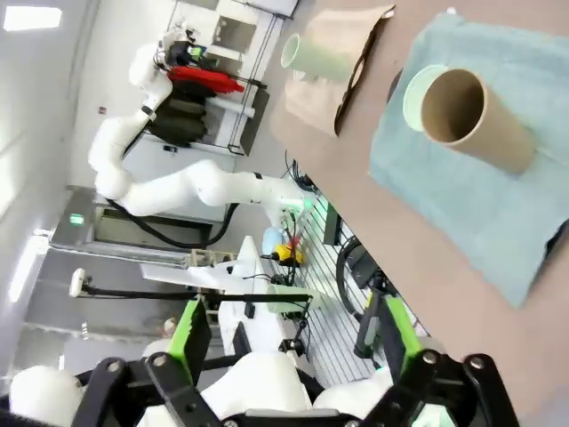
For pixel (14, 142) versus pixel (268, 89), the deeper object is pixel (268, 89).
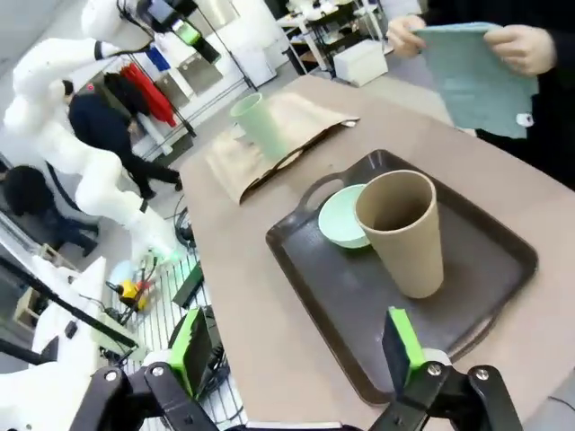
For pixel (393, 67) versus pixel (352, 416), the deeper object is pixel (393, 67).
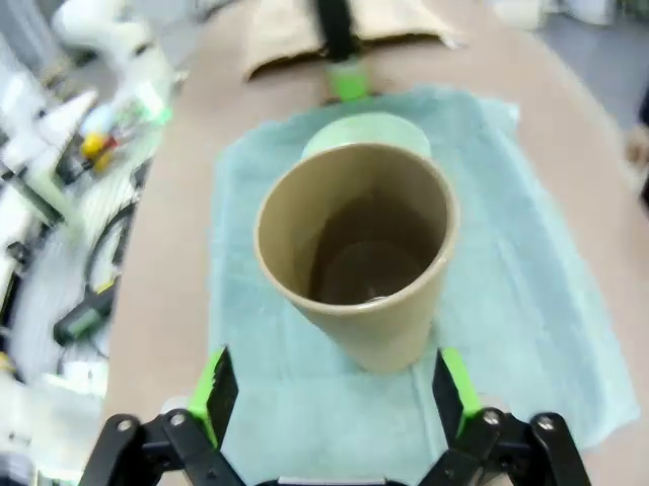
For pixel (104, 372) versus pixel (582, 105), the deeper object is pixel (104, 372).
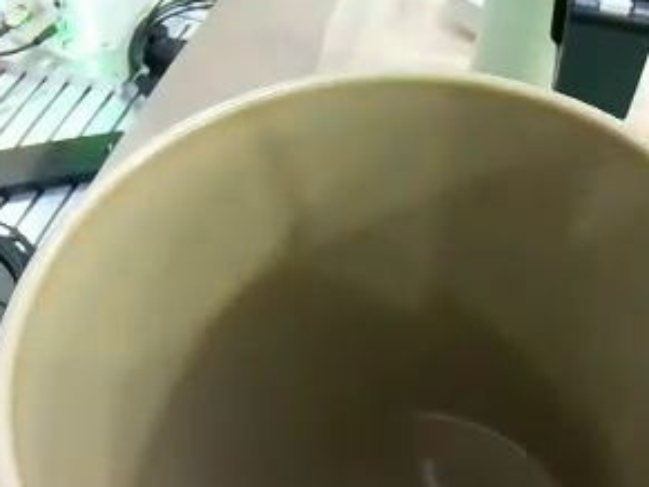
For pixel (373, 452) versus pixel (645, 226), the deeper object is pixel (373, 452).
